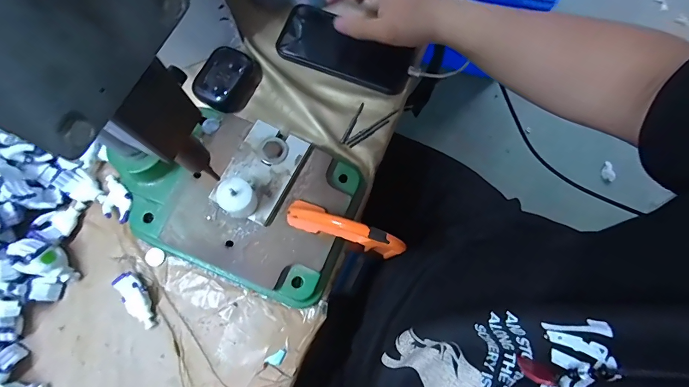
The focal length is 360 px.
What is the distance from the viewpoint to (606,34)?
1.071 feet

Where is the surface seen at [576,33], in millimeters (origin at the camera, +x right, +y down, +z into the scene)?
(216, -149, 332)

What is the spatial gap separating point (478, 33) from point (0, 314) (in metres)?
0.54

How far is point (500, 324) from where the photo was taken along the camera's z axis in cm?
25.6

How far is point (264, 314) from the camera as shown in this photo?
0.37 meters

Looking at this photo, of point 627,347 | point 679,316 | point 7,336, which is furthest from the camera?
point 7,336

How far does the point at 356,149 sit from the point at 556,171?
35.1cm

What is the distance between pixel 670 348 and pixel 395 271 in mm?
311

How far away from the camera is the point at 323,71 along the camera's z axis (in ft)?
1.45

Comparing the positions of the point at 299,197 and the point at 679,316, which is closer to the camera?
the point at 679,316

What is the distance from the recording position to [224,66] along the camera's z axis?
0.42m

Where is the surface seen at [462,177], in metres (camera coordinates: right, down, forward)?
(0.196, -0.027, 0.592)

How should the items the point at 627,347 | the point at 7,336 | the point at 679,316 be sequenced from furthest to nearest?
the point at 7,336
the point at 627,347
the point at 679,316

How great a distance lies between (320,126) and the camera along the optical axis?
0.42 meters

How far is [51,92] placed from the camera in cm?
10.4

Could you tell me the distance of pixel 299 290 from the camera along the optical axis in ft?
1.15

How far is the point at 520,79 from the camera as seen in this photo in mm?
377

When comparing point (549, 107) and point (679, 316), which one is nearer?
point (679, 316)

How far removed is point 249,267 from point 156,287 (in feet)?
0.37

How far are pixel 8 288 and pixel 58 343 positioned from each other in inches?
2.83

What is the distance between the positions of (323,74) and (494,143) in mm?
939

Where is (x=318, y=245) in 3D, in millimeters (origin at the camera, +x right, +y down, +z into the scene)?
(-25, 51, 349)

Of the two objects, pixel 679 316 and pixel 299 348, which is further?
pixel 299 348
